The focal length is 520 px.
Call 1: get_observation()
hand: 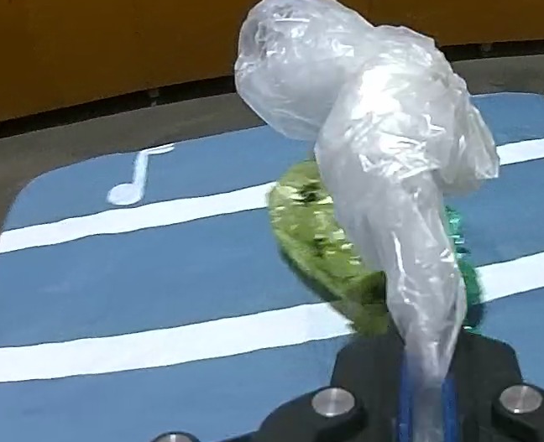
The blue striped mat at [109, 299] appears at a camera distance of 0.352 m.
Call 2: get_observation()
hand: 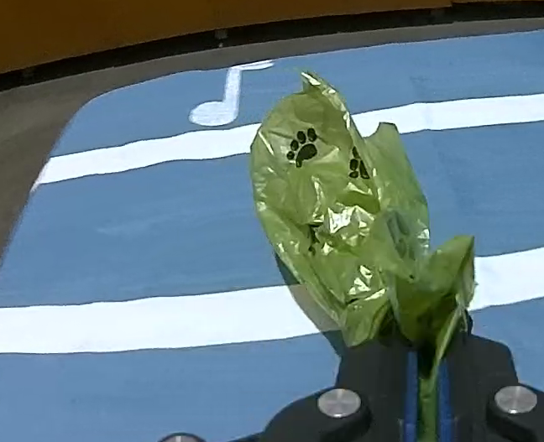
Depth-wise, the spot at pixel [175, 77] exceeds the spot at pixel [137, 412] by 0.204 m.
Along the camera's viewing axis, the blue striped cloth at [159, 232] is 0.277 m out.
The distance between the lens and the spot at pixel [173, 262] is 0.260 m.
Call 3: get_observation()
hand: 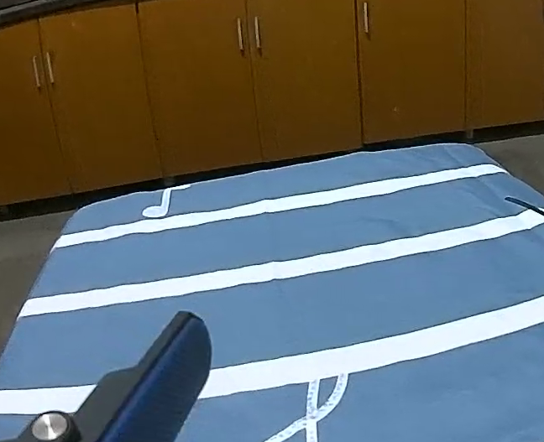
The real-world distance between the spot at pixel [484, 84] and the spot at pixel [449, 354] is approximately 1.766 m.
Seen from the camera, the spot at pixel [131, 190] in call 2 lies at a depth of 0.309 m.
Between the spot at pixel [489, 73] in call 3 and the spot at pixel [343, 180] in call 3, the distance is 1.493 m.
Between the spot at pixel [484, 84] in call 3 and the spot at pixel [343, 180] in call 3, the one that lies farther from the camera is the spot at pixel [484, 84] in call 3.
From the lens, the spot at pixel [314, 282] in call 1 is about 0.336 m away.
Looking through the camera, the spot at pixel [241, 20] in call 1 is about 1.558 m away.
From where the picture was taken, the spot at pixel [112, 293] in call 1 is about 0.356 m away.
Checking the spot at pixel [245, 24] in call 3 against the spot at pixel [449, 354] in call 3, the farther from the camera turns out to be the spot at pixel [245, 24] in call 3.
